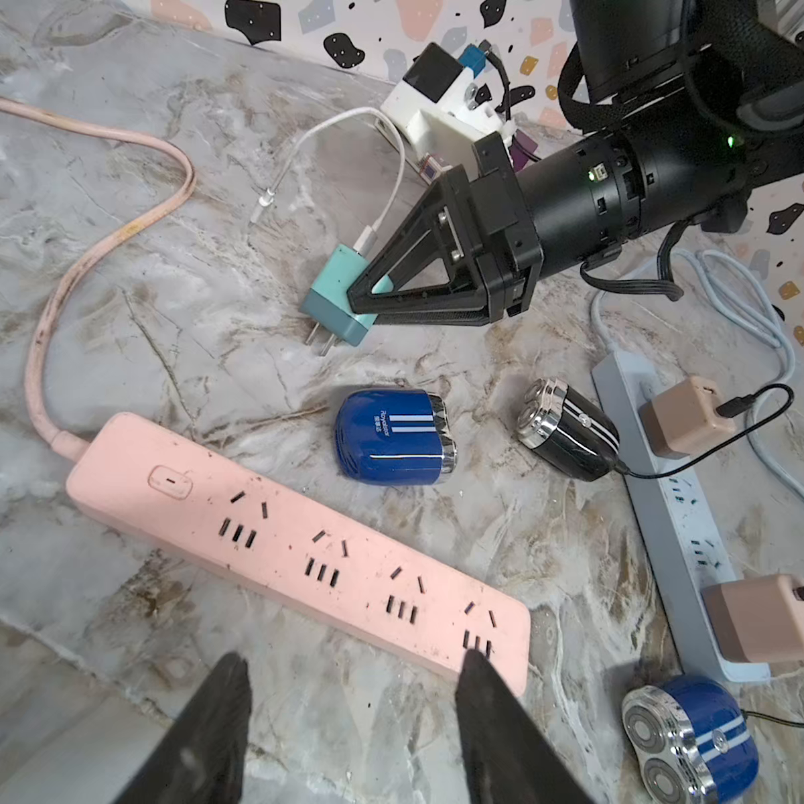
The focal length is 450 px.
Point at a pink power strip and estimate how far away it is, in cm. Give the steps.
Pixel: (150, 484)
Edges: (85, 452), (527, 662)
Apparent size = √((527 - 85)² + (662 - 452)²) = 489 px
Actual size ≈ 22.4 cm
Depth = focal length × actual size / apparent size = 450 × 22.4 / 489 = 20.6 cm
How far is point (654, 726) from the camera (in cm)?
23.7
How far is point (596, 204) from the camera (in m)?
0.222
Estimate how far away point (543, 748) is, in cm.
6.6
